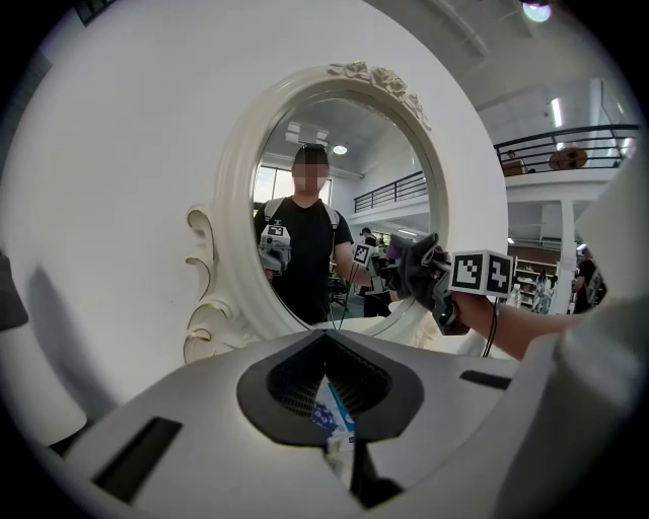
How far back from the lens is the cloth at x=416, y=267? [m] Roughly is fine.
0.31
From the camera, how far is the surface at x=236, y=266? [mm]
184
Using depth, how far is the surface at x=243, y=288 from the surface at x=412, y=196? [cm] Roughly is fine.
554
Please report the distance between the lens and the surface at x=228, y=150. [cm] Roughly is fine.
16
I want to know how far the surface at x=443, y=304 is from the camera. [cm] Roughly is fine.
23
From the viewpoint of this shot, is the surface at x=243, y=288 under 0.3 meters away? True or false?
True.
